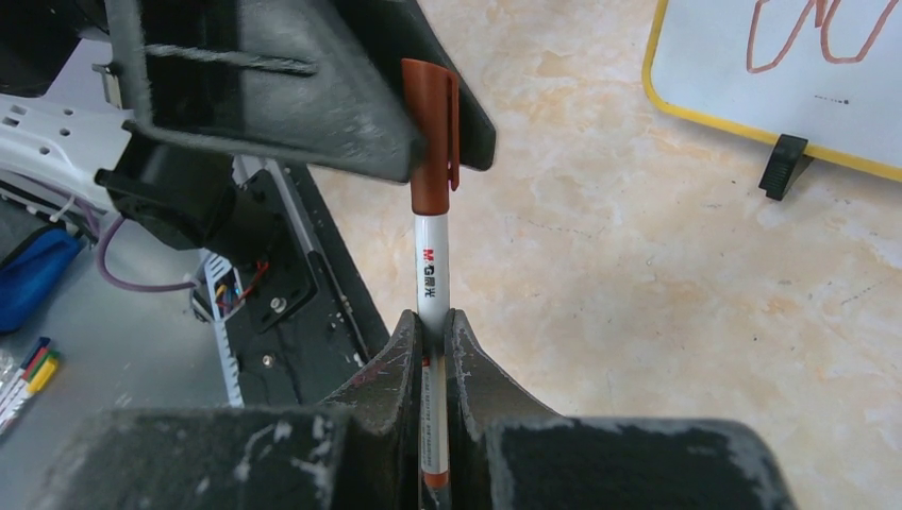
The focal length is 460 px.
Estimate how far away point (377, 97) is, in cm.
10.6
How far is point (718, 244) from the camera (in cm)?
27.6
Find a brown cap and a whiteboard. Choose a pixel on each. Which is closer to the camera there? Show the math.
Brown cap: at (430, 82), depth ≈ 12.0 cm
Whiteboard: at (768, 68), depth ≈ 24.7 cm
Comparison: 12.0 < 24.7
Closer: brown cap
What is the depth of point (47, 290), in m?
0.640
